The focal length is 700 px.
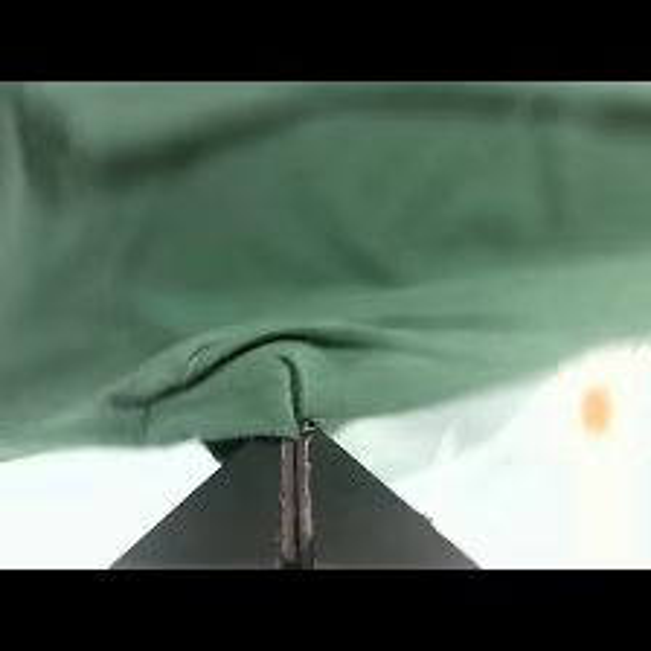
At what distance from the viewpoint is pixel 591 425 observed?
47.2 cm

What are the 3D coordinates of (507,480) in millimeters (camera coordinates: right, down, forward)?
(127, 90, 435)

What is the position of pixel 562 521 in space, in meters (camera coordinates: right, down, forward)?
(0.171, 0.122, 0.461)

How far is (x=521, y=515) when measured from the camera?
441mm

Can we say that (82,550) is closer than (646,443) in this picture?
Yes

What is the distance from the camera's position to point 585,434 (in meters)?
0.470

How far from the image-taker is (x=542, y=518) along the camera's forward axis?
452 millimetres

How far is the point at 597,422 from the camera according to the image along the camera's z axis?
1.557 feet

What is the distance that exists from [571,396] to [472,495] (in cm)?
10.2

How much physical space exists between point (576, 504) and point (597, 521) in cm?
2.5

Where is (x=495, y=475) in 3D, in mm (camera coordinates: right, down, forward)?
(118, 85, 430)

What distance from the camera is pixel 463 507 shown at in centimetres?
41.7

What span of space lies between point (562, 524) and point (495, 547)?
6.1cm

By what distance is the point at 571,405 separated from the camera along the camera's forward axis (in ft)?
1.512

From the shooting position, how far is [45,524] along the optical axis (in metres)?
0.294

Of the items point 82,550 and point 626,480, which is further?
point 626,480

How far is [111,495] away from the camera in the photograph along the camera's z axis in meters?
0.308

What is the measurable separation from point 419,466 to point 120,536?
17.4 cm

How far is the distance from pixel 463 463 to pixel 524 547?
79 millimetres

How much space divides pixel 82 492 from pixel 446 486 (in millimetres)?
211
